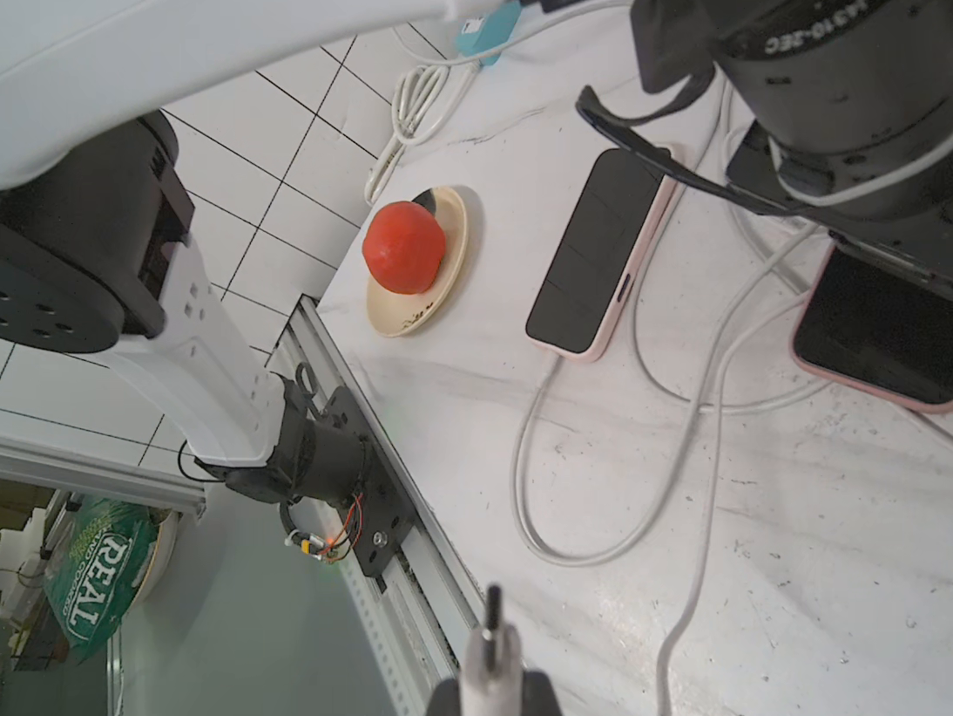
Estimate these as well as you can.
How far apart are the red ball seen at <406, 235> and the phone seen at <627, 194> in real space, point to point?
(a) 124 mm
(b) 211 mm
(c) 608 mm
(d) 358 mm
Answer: (b)
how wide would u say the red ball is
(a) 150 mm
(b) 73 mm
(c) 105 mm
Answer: (b)
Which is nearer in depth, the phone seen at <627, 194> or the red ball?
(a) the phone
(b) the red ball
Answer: (a)
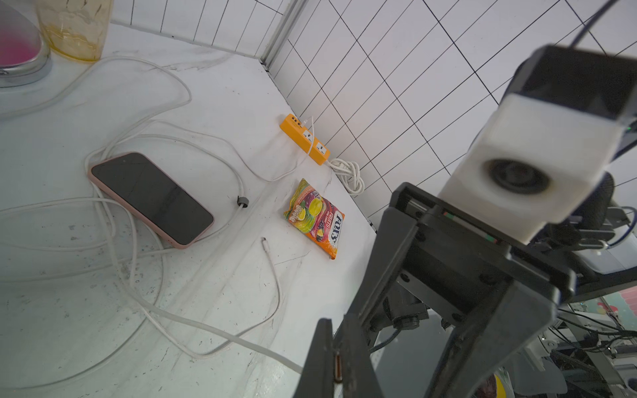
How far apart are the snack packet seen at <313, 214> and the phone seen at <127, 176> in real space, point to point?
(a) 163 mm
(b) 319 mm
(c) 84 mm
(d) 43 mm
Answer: (b)
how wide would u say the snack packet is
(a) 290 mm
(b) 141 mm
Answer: (b)
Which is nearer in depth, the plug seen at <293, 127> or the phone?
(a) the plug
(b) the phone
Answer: (b)
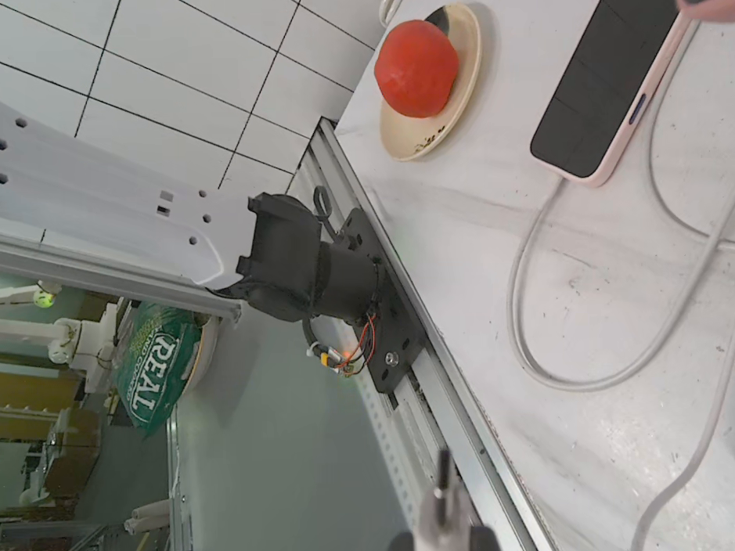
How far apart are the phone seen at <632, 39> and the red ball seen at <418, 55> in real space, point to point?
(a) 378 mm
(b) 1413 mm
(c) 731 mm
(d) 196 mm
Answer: (d)
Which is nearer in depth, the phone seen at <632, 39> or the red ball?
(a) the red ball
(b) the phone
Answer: (b)
